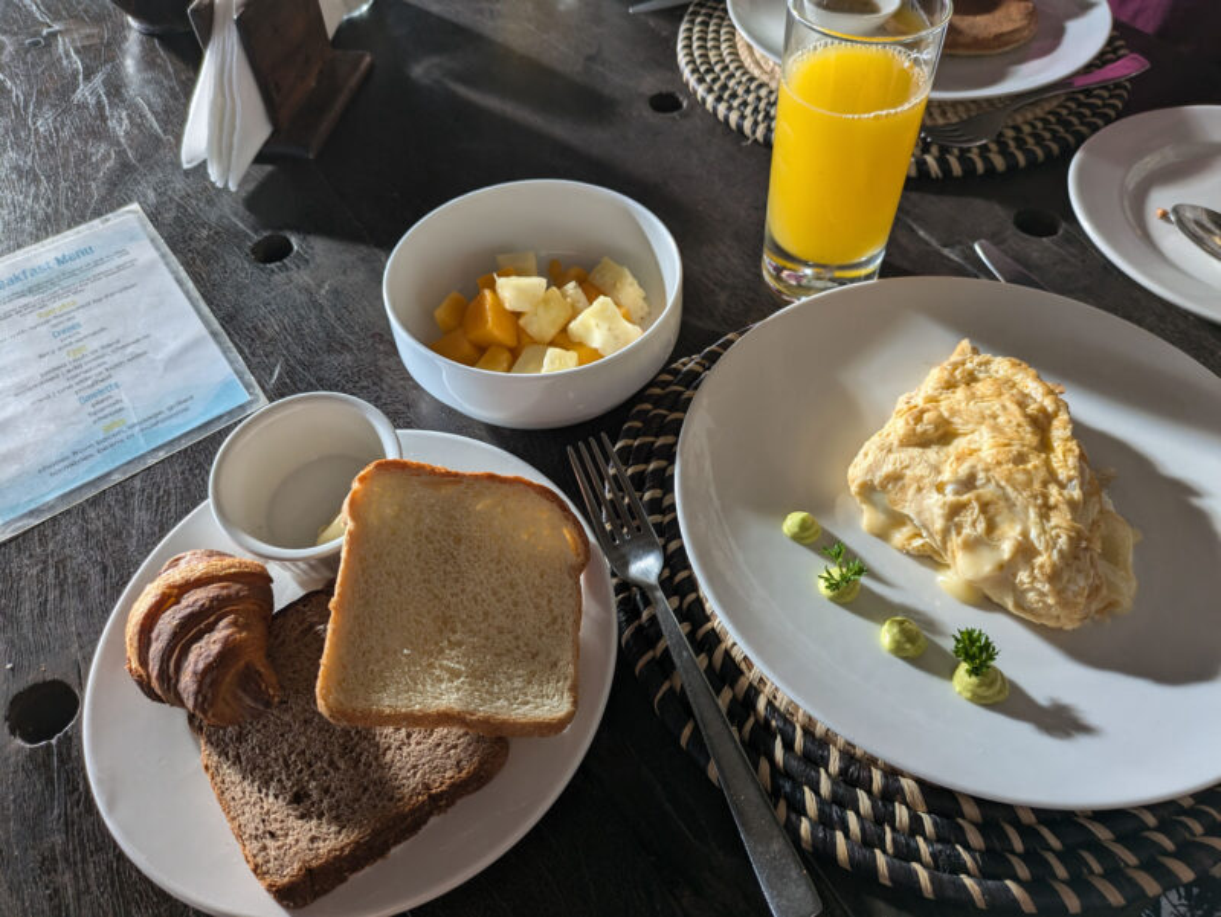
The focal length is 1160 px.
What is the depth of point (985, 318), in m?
0.544
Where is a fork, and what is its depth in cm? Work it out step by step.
Position in the image: (997, 118)
Endpoints: (933, 142), (1143, 60)
Apparent size = sqrt((1143 - 933)**2 + (142 - 60)**2) = 225 px
Physical size ~ 12.9 cm
Distance = focal length * physical size / apparent size = 1160 * 12.9 / 225 = 66.5 cm
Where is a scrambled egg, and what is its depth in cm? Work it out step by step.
Position in the image: (998, 490)
Endpoints: (901, 398), (1127, 609)
Apparent size = sqrt((1127 - 901)**2 + (609 - 398)**2) = 309 px
Physical size ~ 12.3 cm
Distance = focal length * physical size / apparent size = 1160 * 12.3 / 309 = 46.2 cm
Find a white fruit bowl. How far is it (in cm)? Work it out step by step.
Position in the image: (547, 235)
Endpoints: (388, 305), (681, 281)
Apparent size = sqrt((681 - 388)**2 + (305 - 281)**2) = 294 px
Physical size ~ 14.4 cm
Distance = focal length * physical size / apparent size = 1160 * 14.4 / 294 = 56.8 cm
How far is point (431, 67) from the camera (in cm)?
77.6
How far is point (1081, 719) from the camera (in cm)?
42.4
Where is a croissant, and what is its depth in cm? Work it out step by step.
Position in the image: (205, 637)
Endpoints: (194, 551), (217, 725)
Apparent size = sqrt((217 - 194)**2 + (725 - 551)**2) = 176 px
Physical size ~ 6.6 cm
Distance = focal length * physical size / apparent size = 1160 * 6.6 / 176 = 43.5 cm
